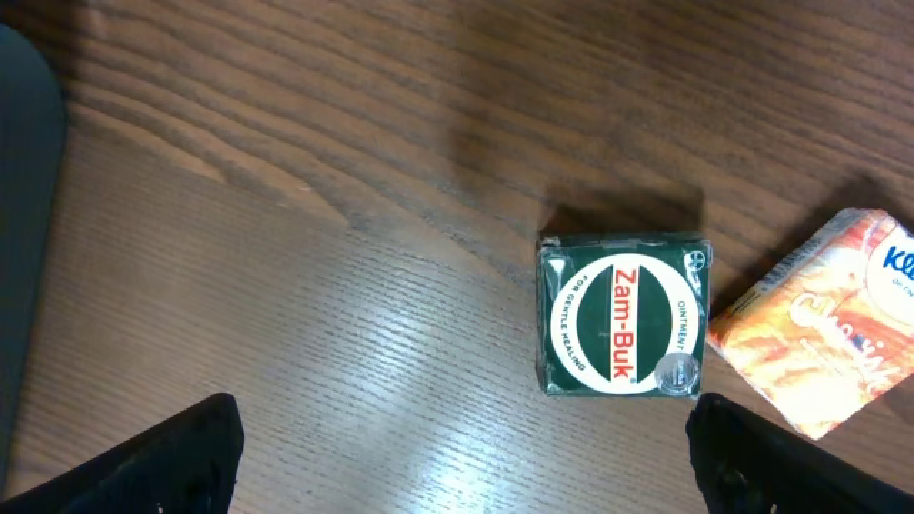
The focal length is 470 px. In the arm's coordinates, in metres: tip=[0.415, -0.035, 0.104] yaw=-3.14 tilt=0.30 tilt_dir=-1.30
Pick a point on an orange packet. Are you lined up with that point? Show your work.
Orange packet: at (814, 334)
Where the gripper would land: (479, 292)
Offset right in the picture ≈ 0.122 m
Offset up in the picture ≈ -0.005 m
Picture right, in the arm's axes = (cos(yaw), sin(yaw)) = (cos(-3.14), sin(-3.14)) = (-1.000, -0.002)
Picture up, in the arm's axes = (-sin(yaw), cos(yaw)) = (0.002, -1.000)
Move = offset right × picture right + offset up × picture up = 0.122 × (-1.000, -0.002) + (-0.005) × (0.002, -1.000) = (-0.122, 0.005) m
New position = tip + move = (0.415, -0.035) + (-0.122, 0.005) = (0.293, -0.030) m
Length of the move = √((-0.122)² + 0.005²) = 0.122 m
Lined up (within 0.02 m)? 0.122 ≥ 0.02, so no
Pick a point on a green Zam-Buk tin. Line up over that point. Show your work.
Green Zam-Buk tin: at (623, 283)
Where the gripper would land: (479, 292)
Offset right in the picture ≈ 0.054 m
Offset up in the picture ≈ 0.012 m
Picture right, in the arm's axes = (cos(yaw), sin(yaw)) = (cos(-3.14), sin(-3.14)) = (-1.000, -0.002)
Picture up, in the arm's axes = (-sin(yaw), cos(yaw)) = (0.002, -1.000)
Move = offset right × picture right + offset up × picture up = 0.054 × (-1.000, -0.002) + 0.012 × (0.002, -1.000) = (-0.054, -0.012) m
New position = tip + move = (0.415, -0.035) + (-0.054, -0.012) = (0.361, -0.047) m
Length of the move = √((-0.054)² + (-0.012)²) = 0.055 m
Lined up to begin with (within 0.02 m)? 0.055 ≥ 0.02, so no
